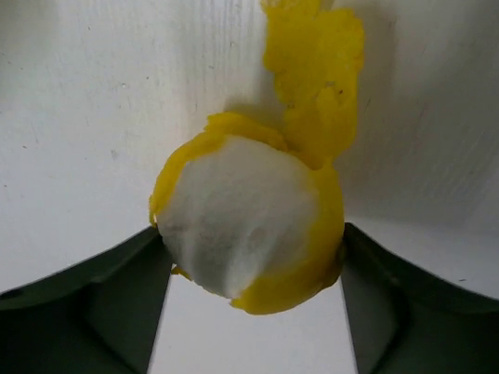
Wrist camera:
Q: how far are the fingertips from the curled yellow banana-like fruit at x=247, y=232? approx 41 mm
